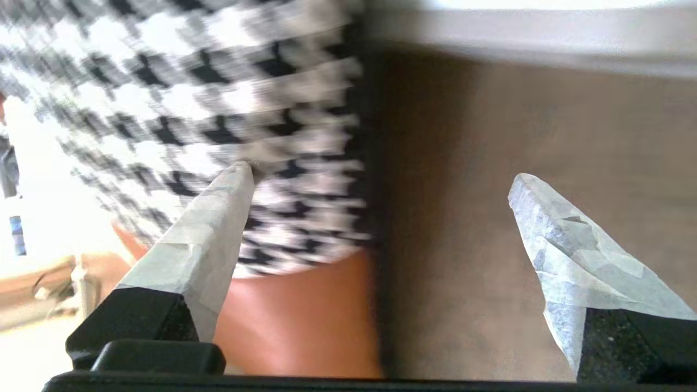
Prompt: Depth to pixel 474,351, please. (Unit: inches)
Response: ~9 in.

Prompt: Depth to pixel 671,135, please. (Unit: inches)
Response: ~6 in.

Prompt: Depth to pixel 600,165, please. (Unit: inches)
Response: ~7 in.

